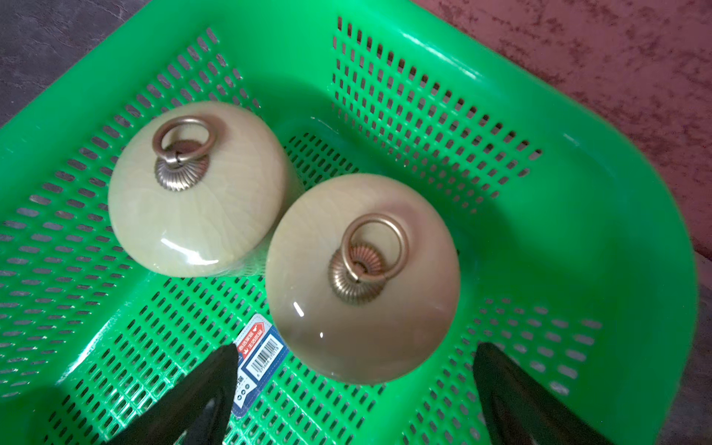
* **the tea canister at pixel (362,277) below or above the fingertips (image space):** above
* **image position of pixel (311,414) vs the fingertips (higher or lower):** lower
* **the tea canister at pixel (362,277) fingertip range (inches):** 1.2
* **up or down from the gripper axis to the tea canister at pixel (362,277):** up
